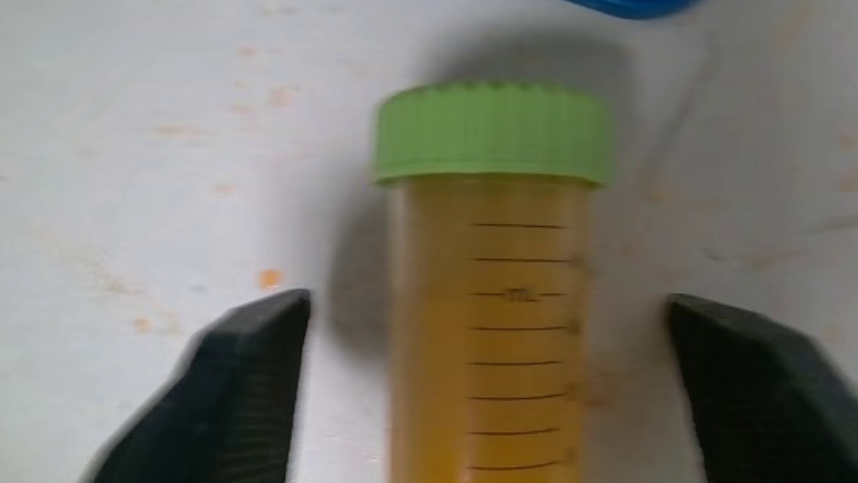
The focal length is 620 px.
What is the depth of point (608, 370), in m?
0.10
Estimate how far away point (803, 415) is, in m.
0.07
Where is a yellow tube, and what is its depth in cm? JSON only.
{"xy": [488, 248], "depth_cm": 8.5}
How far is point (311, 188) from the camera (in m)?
0.12
